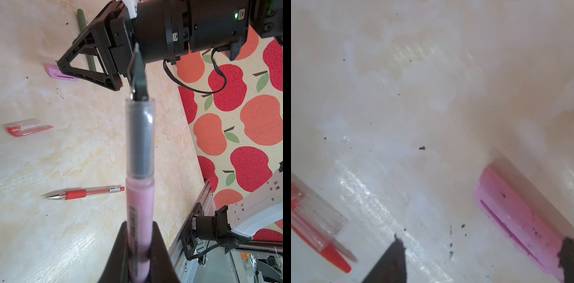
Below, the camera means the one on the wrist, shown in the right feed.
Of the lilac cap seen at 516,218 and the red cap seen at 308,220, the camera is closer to the lilac cap.
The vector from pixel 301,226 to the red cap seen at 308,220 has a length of 0.4 centimeters.
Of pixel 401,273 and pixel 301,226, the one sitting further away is pixel 301,226.
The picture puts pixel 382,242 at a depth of 16.6 centimeters.
